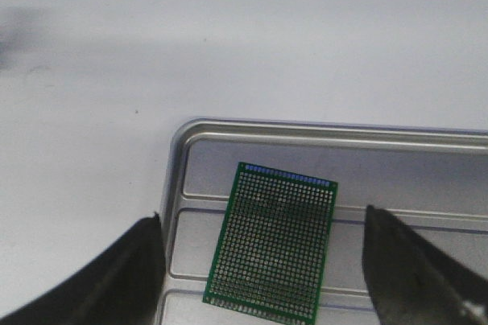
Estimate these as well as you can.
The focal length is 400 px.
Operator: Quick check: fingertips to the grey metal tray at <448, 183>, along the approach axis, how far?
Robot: roughly 10.8 centimeters
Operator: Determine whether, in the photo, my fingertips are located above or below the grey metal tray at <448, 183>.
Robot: below
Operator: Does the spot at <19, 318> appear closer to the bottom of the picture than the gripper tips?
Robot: yes
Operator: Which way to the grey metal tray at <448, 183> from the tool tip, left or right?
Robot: right
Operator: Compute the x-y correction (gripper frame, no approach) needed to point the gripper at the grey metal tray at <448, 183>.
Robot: right 10.7 centimeters; down 3.6 centimeters
